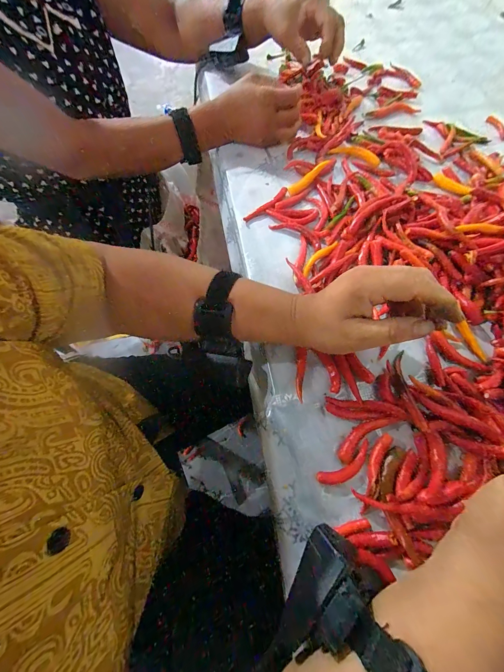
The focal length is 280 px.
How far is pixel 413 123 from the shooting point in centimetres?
44.5

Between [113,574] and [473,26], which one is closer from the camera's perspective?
[113,574]

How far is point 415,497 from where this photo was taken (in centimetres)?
22.8

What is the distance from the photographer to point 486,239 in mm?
296

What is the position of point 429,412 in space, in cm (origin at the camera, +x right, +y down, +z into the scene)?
(16.3, 7.0, 25.2)

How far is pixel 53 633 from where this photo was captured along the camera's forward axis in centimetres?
14.9

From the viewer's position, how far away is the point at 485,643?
14.4cm

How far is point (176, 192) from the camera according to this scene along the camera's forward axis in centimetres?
63.2

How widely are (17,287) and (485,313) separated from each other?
428 mm

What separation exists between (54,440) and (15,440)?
25 millimetres

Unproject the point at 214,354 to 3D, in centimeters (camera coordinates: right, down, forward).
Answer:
(-3.8, 1.8, 27.7)

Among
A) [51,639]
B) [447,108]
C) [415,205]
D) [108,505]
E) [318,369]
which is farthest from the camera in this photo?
[447,108]

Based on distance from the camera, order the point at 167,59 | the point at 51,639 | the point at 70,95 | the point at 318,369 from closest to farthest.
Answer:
the point at 51,639 < the point at 318,369 < the point at 70,95 < the point at 167,59

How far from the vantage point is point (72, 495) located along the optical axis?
0.181 metres

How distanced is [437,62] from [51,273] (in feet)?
2.547

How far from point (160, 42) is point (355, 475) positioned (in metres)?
0.759

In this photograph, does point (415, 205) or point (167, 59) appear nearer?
point (415, 205)

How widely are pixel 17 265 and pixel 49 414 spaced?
0.346ft

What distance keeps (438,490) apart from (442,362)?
121 mm

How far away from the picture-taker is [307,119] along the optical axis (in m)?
0.424

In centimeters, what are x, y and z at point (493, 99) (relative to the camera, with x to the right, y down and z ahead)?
(42.7, -41.8, 48.7)

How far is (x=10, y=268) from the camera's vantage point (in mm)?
188

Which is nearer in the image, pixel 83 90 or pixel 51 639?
pixel 51 639
